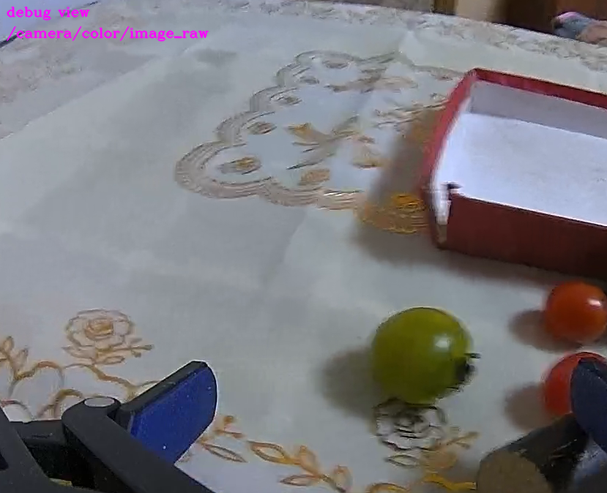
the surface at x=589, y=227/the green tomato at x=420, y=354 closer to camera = The green tomato at x=420, y=354
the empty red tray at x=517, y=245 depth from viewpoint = 23.4 centimeters
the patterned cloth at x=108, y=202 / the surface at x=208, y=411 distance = 18.3 centimeters
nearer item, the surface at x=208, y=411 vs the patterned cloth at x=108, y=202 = The surface at x=208, y=411
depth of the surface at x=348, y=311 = 22.1 centimeters
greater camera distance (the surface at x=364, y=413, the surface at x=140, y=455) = The surface at x=364, y=413
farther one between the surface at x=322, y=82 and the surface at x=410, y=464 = The surface at x=322, y=82
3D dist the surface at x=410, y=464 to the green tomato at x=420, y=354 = 3.6 centimeters
